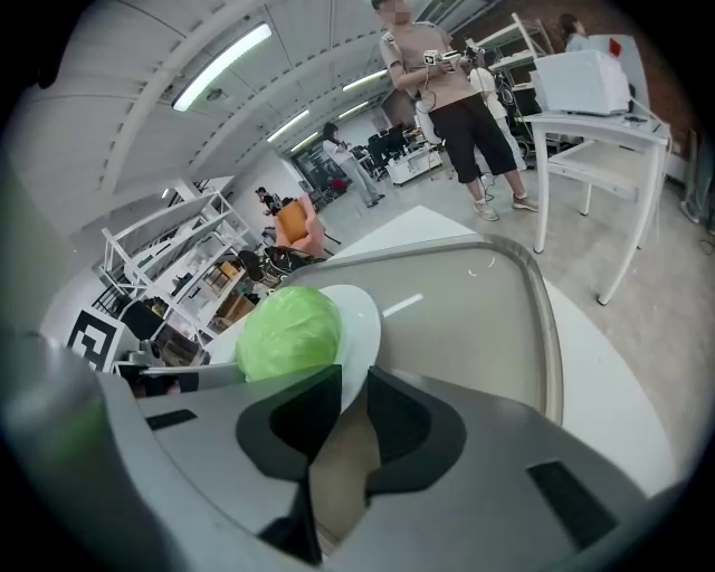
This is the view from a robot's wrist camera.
- Pick the farther one: the spot at (346, 160) or the dish located at (365, 318).
= spot at (346, 160)
- What's the depth of the tray located at (480, 325) in this frame (meters)? Leave out the unit.
= 0.09
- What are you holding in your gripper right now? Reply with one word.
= Nothing
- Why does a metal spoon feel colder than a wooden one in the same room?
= Metal conducts heat away from your hand faster than wood does.
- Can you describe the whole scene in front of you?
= I'm at a white table with a greyish tray, a white plate and a round green object that looks like a cabbage. Beyond it is a large indoor workspace with white shelves, an orange and pink chair, and long ceiling lights. Several people are around the room, including one in black shorts standing near the table with something in their hands.
- the spot at (368, 266) further from lens than the spot at (207, 305)
= No
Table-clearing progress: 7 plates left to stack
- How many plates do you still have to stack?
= 7 plates
- How much distance lies between the tray located at (480, 325) and the dish located at (365, 318), point to point (meters)? Leave out the unit.
= 0.09
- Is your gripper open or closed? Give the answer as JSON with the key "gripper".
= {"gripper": "open"}
